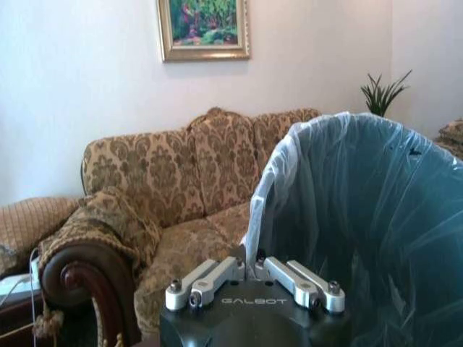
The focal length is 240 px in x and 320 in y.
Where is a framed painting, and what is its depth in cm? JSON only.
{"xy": [200, 29], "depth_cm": 204.1}
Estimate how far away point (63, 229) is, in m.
1.098
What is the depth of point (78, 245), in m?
0.992
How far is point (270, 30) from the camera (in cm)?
234.1
